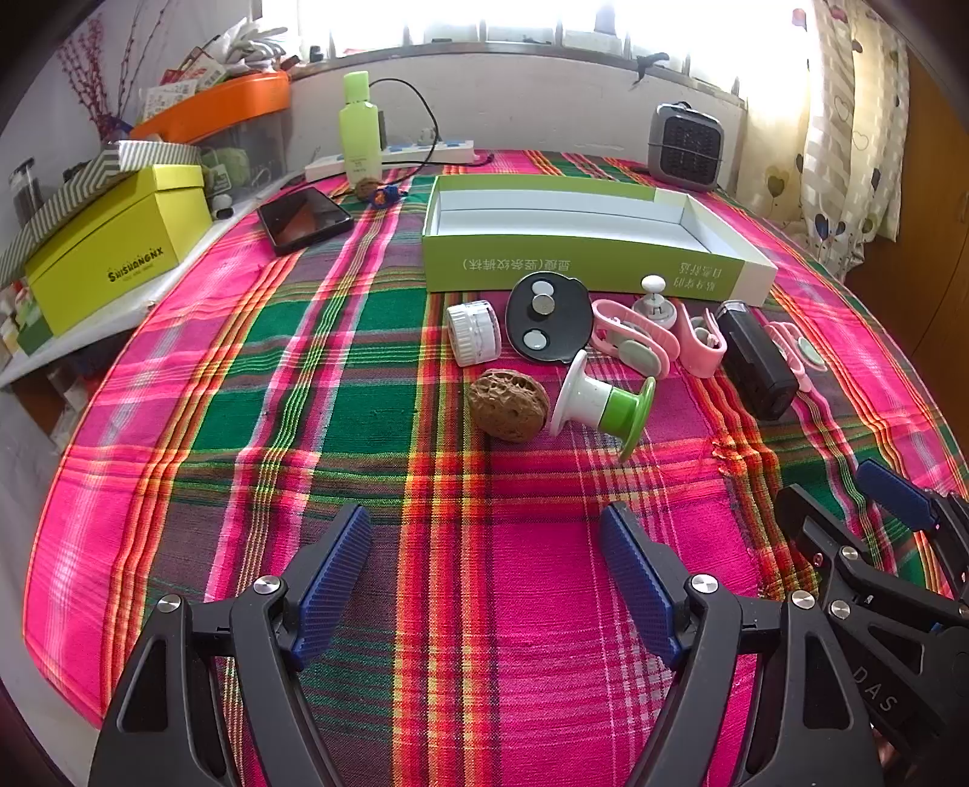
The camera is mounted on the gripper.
Operator: Relative to the phone, is the camera's pointing error a leftward one?
Robot: No.
Operator: If the phone were stacked directly on top of the walnut, which way would the phone have to shift sideways in the image: left or right?
Robot: Right.
Operator: If the white knob were pulled directly toward the power strip, would it move to the left or right in the image?
Robot: Left.
Operator: Knock the black disc into the power strip: which way does the power strip go on camera, right or left?
Robot: Left.
Operator: Moving straight at a fixed speed, which of the white knob or the power strip would take the camera more seconds to touch?
Robot: The power strip.
Operator: If you walked around to the far side and faced the camera, would the walnut be on your right or left relative to the green bottle at <361, 134>?
Robot: Left.
